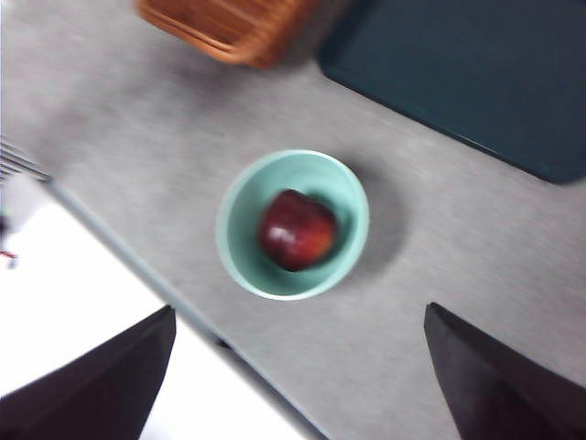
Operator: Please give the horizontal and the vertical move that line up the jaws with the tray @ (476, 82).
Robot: That's 149 millimeters right and 52 millimeters up.
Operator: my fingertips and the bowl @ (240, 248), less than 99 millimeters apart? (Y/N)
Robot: N
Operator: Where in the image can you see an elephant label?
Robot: I can't spot any elephant label.
